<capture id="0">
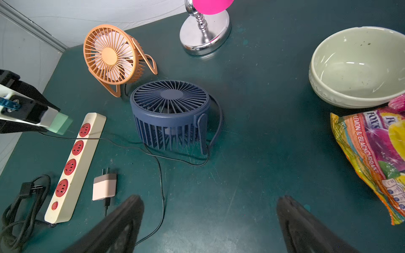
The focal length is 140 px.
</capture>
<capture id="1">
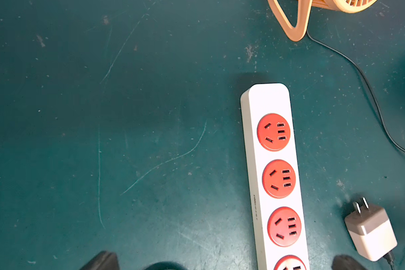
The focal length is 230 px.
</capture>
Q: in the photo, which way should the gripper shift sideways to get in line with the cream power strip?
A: right
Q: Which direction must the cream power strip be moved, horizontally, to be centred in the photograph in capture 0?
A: right
